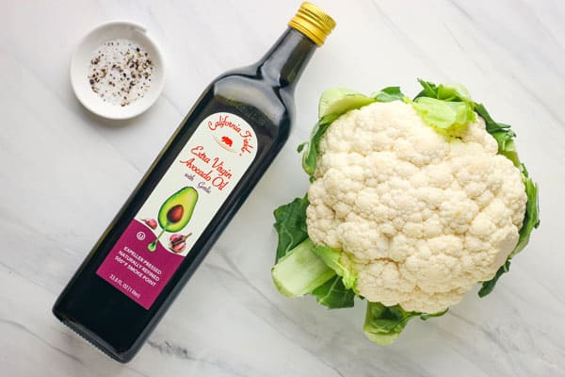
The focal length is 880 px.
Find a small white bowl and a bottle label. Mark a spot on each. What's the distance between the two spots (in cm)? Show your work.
Small white bowl: pixel (85, 63), depth ≈ 71.3 cm
Bottle label: pixel (181, 206), depth ≈ 67.9 cm
Gap across the image ≈ 14.1 cm
Depth gap = 71.3 − 67.9 = 3.4 cm
Straight-line distance = √(gap across the image² + depth gap²) = √(14.1² + 3.4²) = 14.5 cm
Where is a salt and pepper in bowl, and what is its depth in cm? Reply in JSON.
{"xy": [117, 71], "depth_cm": 71.5}
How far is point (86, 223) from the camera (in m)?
0.731
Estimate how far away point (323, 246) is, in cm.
67.0
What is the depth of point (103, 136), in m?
0.727
